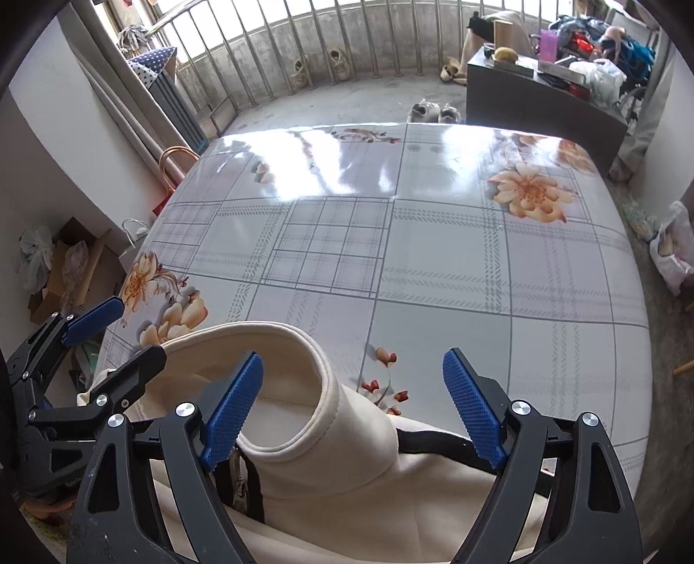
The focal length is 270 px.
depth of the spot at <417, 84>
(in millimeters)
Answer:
The spot at <417, 84> sits about 1262 mm away.
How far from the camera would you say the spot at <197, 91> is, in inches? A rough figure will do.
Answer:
Looks like 55 in.
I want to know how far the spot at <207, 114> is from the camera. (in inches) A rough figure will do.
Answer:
Depth: 55 in.
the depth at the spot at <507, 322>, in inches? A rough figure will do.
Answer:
About 6 in.
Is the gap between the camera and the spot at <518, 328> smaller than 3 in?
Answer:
No.
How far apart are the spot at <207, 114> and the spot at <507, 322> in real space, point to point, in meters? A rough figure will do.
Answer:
Best guess: 2.03 m.
